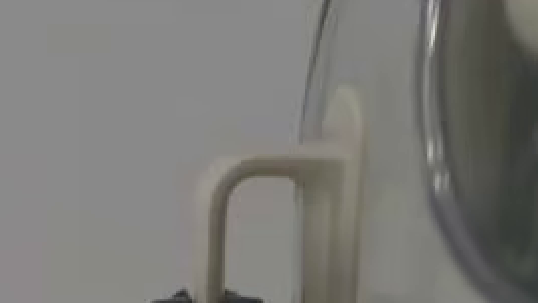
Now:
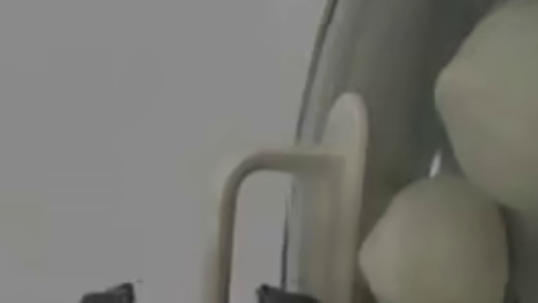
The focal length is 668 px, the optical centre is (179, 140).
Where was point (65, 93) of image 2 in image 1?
out of view
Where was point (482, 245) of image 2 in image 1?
out of view
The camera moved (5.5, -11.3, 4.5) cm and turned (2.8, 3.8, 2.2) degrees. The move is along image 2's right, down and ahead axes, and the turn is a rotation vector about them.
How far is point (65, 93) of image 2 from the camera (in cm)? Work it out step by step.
In image 1: out of view, so can't triangulate
Depth by eye ≈ 54.7 cm
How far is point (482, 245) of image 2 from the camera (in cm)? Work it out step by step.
In image 1: out of view, so can't triangulate
Depth by eye ≈ 24.3 cm
